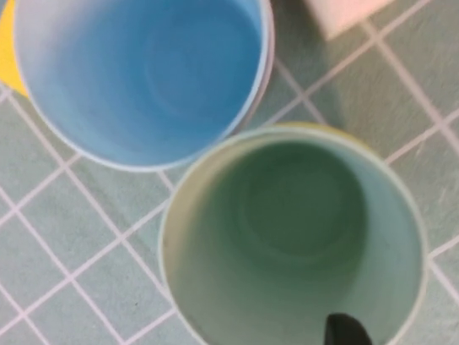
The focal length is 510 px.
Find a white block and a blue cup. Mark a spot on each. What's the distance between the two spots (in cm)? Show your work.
White block: pixel (335, 16), depth: about 21.0 cm
Blue cup: pixel (140, 82), depth: about 22.8 cm
Offset in the image plane: about 8.5 cm
Depth offset = 22.8 - 21.0 = 1.8 cm
Total distance = sqrt(offset in the image plane^2 + depth offset^2) = sqrt(8.5^2 + 1.8^2) = 8.7 cm
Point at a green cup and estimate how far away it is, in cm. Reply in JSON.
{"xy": [292, 228], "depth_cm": 24.9}
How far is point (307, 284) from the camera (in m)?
0.22
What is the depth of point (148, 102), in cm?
22.9
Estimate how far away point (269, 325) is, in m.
0.19
